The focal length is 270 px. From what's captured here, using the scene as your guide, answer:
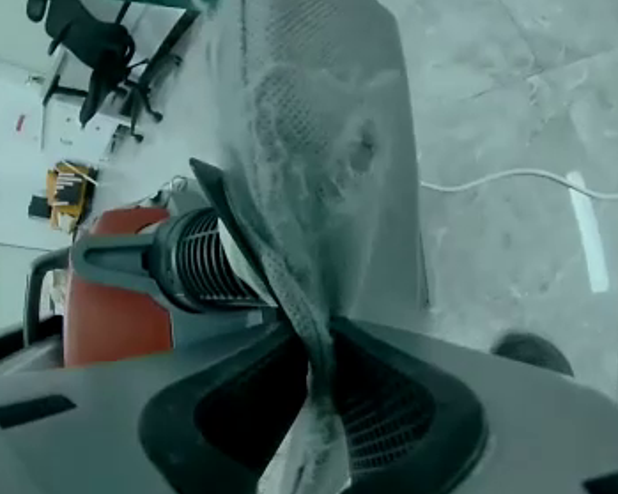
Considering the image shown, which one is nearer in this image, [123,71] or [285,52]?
[285,52]

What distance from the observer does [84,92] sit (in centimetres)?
134.8

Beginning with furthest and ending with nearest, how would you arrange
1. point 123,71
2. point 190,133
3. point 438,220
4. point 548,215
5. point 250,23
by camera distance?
point 123,71, point 190,133, point 438,220, point 548,215, point 250,23

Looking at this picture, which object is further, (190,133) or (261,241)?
(190,133)

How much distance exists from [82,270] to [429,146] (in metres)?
0.48

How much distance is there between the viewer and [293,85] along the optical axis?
0.287ft

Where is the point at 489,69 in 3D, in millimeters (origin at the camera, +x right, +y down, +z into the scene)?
(309, -286, 334)

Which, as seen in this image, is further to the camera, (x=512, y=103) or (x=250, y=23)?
(x=512, y=103)

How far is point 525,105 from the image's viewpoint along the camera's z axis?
1.002 feet

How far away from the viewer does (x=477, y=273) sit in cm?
36.5

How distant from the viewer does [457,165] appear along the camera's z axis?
1.254 feet

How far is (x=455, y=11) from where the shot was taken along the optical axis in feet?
1.17

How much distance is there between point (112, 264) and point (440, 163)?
449 millimetres

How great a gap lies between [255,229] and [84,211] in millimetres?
4455

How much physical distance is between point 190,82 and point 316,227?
1473 millimetres

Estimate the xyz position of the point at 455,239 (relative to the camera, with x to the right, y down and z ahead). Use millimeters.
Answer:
(227, -5, 386)

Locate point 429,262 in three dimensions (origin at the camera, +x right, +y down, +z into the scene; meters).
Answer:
(0.193, 0.030, 0.414)

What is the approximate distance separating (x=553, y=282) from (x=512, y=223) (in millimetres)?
100

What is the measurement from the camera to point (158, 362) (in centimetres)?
7.3

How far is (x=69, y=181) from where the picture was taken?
2.90 metres

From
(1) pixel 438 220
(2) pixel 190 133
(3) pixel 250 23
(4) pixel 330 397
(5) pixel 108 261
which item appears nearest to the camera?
(3) pixel 250 23

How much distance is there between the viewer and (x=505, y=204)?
13.26 inches

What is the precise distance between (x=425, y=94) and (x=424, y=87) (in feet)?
0.05
